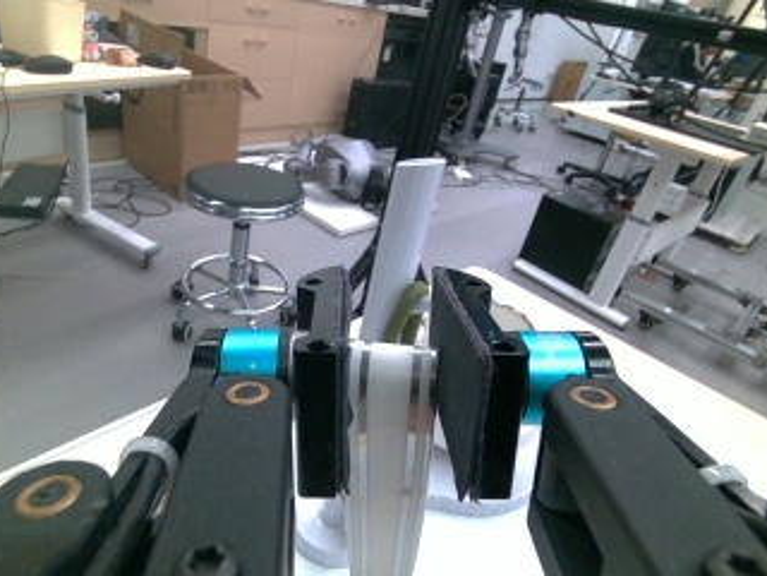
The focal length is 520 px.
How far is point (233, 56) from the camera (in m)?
2.686
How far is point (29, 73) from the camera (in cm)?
118.2
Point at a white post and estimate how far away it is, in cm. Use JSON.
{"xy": [413, 241], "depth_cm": 22.7}
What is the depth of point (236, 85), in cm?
210.1
